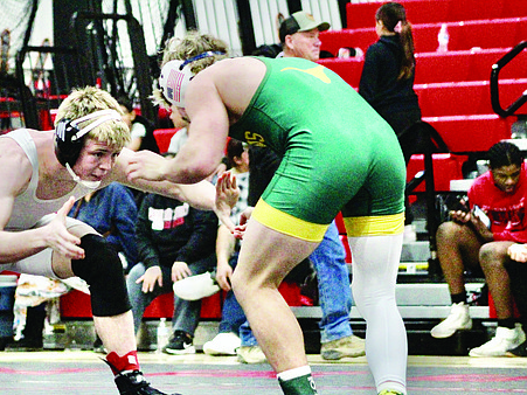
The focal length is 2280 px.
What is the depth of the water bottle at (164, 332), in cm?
1514.7
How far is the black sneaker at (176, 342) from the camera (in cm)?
1443.0
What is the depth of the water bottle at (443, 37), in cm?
1972.3
